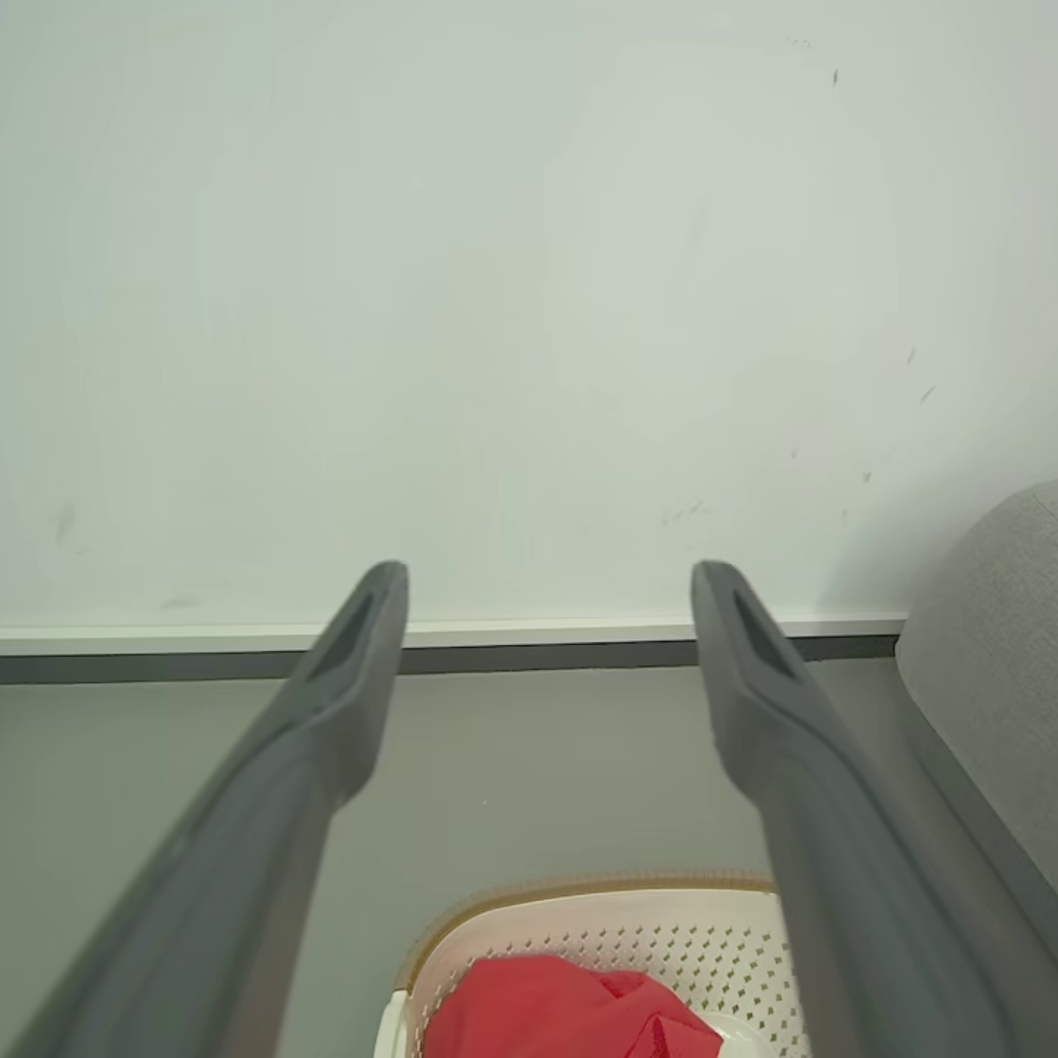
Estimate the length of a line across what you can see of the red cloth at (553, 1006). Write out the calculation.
True size ≈ 15.7 cm
Edges: (441, 1006), (685, 1006)
Apparent size = 685 - 441 = 244 px
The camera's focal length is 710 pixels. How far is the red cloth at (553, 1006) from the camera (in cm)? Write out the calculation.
Distance = focal length * true size / apparent size = 710 * 15.7 / 244 = 45.7 cm
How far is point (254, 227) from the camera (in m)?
0.507
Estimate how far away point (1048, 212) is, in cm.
58.5
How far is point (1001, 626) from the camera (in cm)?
57.2
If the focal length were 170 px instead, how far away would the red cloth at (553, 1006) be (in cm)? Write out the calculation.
Distance = focal length * true size / apparent size = 170 * 15.7 / 244 = 10.9 cm
